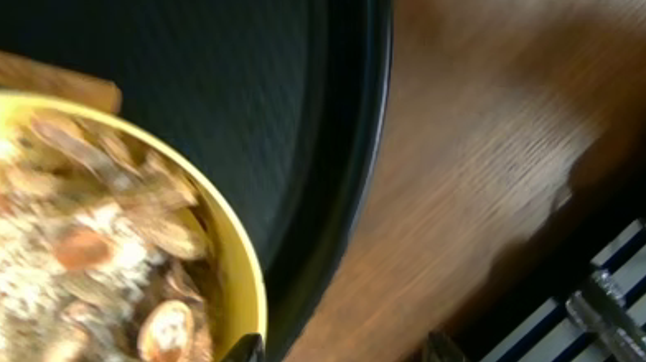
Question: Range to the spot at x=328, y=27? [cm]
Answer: It's 17.8 centimetres away.

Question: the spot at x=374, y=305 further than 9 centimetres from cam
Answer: yes

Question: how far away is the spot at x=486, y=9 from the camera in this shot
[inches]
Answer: About 7.6 inches.

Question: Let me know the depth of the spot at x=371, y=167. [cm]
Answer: About 17.6 centimetres from the camera.

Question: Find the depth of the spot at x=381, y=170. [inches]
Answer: It's 7.9 inches away.

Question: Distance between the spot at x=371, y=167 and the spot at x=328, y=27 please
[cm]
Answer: Close to 4.9 centimetres.

